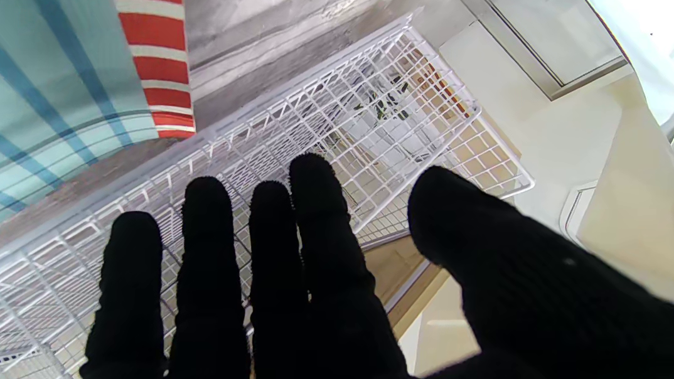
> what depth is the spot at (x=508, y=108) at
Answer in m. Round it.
Looks like 0.75 m.
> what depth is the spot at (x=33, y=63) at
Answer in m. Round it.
Looks like 0.09 m.
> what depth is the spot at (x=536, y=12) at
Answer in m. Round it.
Looks like 0.76 m.
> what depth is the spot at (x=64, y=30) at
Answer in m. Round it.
Looks like 0.09 m.
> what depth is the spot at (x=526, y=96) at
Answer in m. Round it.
Looks like 0.75 m.
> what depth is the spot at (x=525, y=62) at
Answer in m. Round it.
Looks like 0.76 m.
